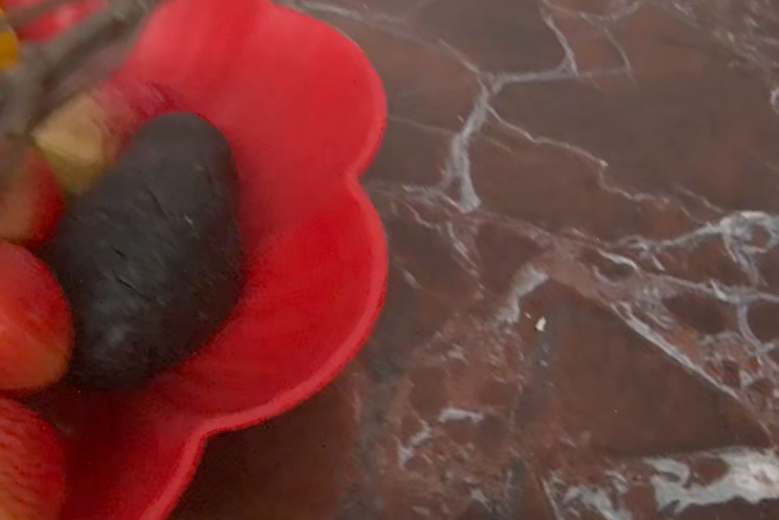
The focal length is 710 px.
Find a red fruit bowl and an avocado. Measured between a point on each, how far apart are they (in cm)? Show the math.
Red fruit bowl: at (132, 438), depth ≈ 19.6 cm
Avocado: at (145, 255), depth ≈ 19.4 cm
Offset across the image ≈ 4.7 cm
Depth offset = 19.6 - 19.4 = 0.2 cm
Straight-line distance = sqrt(offset across the image^2 + depth offset^2) = sqrt(4.7^2 + 0.2^2) = 4.7 cm
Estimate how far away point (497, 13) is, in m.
0.36
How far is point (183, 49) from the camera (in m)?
0.28
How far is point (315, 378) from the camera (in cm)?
17.8
